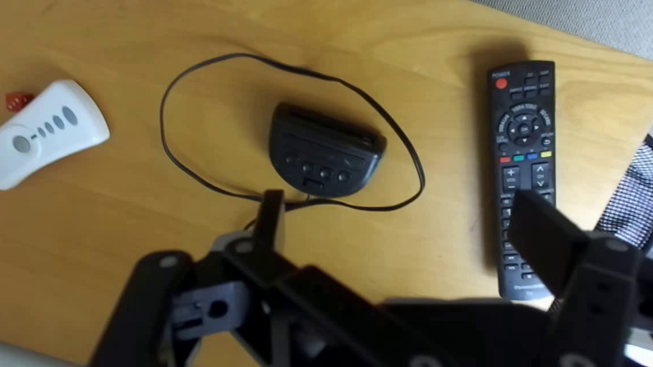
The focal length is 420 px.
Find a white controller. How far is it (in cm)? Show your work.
Pixel: (41, 134)
Opposite edges: (21, 109), (48, 164)
Size in pixels = √((48 - 21)² + (164 - 109)²) = 61 px
Real size ≈ 5.1 cm
Depth = focal length × real size / size in pixels = 420 × 5.1 / 61 = 35.1 cm
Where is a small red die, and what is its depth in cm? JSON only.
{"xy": [18, 102], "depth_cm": 37.7}
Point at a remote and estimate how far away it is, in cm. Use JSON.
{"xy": [525, 143], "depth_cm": 34.3}
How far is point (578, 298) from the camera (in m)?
0.088
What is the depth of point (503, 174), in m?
0.352
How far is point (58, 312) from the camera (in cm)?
45.7
